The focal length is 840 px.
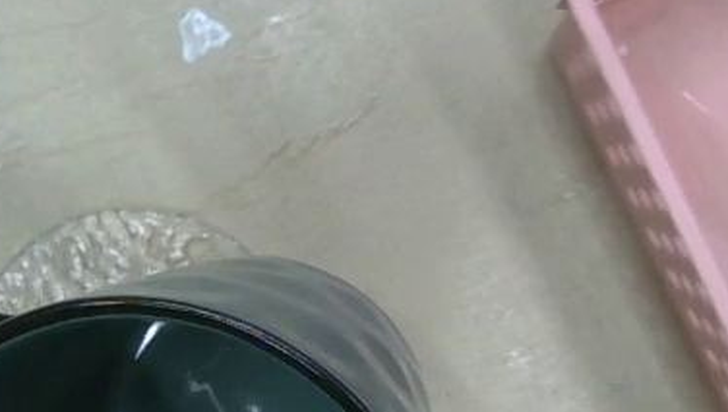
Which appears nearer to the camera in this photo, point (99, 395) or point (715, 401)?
point (99, 395)

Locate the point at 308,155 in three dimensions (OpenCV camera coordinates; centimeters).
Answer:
(-1.8, -1.7, 29.1)

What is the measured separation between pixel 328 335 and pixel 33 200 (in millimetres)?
192

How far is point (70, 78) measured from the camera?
0.968 ft

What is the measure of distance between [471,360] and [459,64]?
0.335 ft

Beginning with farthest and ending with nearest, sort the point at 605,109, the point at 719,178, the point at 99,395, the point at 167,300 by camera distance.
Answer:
the point at 719,178, the point at 605,109, the point at 99,395, the point at 167,300

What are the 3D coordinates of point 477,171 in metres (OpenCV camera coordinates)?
(0.039, -0.012, 0.289)

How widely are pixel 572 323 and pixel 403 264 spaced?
63mm

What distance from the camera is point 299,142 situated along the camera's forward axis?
0.957ft

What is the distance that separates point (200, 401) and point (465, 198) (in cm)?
12.5

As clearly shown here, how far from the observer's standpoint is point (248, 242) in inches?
11.56

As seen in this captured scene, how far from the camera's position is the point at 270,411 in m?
0.198

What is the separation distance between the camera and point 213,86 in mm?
293

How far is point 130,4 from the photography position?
0.963 ft

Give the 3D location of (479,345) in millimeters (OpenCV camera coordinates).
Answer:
(41, 49, 290)

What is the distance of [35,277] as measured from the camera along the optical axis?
29.7 cm

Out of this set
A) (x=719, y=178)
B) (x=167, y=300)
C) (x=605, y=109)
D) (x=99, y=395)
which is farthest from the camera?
(x=719, y=178)

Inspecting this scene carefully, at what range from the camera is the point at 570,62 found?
10.50 inches

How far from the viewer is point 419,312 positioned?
291 mm

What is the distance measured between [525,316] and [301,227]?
0.275 ft

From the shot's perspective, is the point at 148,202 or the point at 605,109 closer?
the point at 605,109

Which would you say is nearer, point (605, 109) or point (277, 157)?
point (605, 109)

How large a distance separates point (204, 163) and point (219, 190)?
0.010 meters
